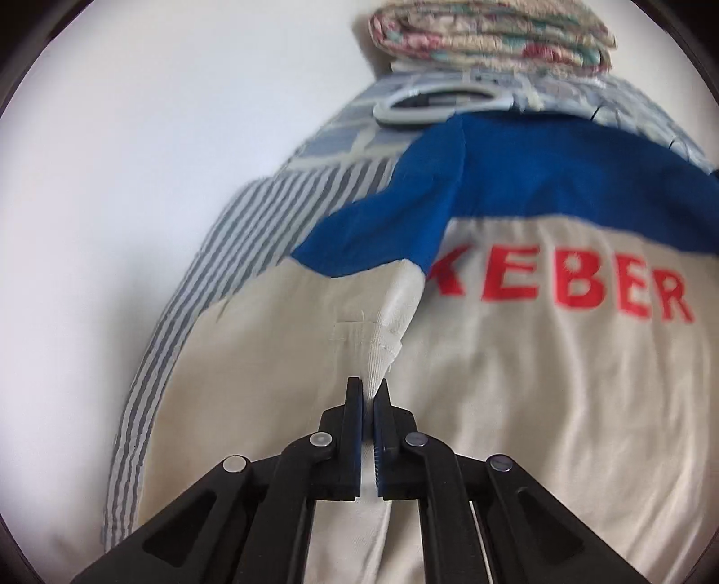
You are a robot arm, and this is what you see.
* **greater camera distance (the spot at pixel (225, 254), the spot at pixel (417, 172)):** the spot at pixel (225, 254)
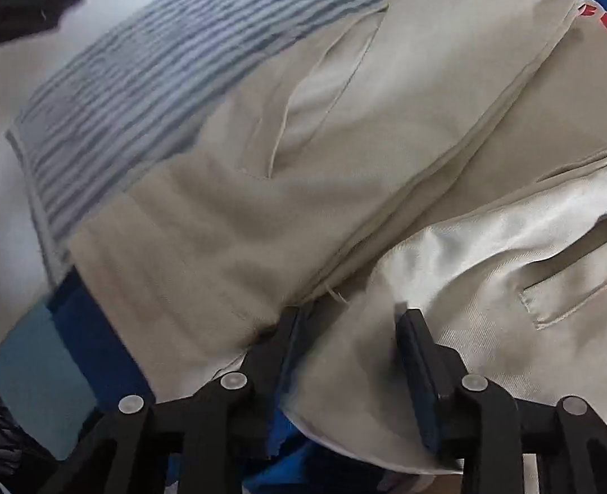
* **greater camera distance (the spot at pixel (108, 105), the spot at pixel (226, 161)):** the spot at pixel (108, 105)
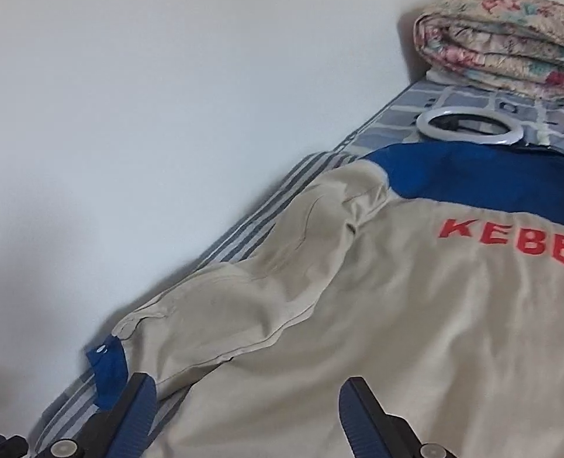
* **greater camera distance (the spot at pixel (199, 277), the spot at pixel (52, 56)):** the spot at pixel (199, 277)
